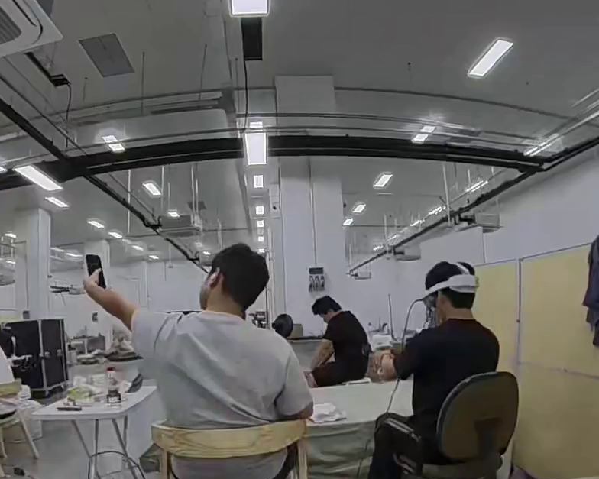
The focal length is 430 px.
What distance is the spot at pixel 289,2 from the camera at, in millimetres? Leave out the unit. 5462
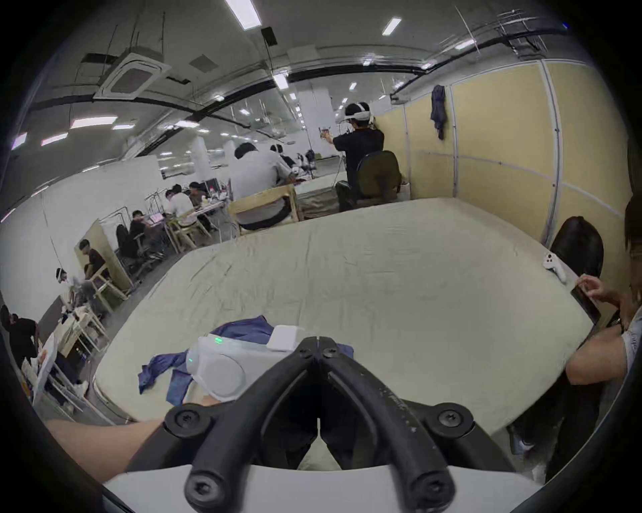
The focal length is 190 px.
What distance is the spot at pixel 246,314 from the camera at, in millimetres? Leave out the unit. 536
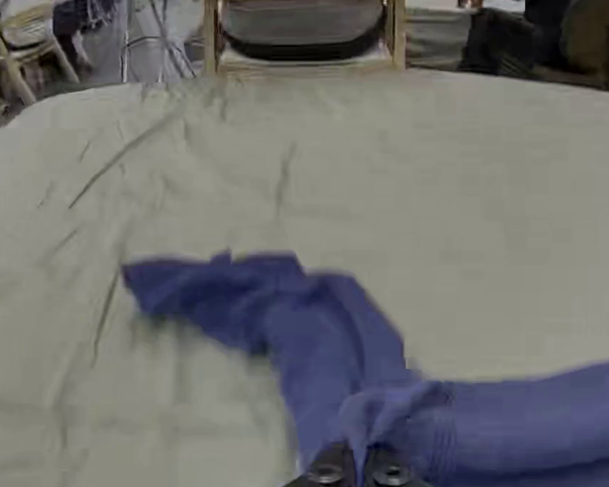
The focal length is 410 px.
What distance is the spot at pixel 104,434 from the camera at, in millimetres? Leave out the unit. 219
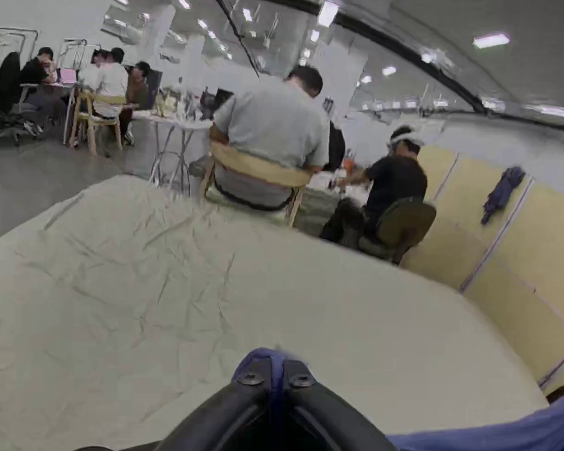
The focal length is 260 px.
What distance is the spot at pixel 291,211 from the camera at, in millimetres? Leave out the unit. 1468
